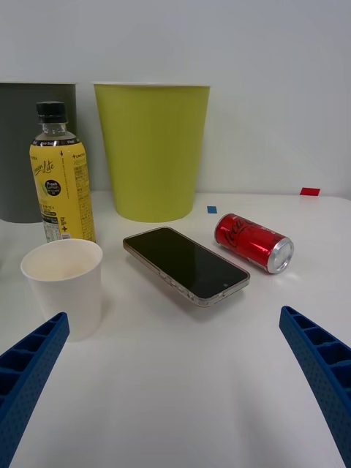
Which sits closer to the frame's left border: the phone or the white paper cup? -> the white paper cup
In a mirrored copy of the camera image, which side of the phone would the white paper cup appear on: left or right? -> right
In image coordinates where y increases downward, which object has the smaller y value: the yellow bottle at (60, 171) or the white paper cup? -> the yellow bottle
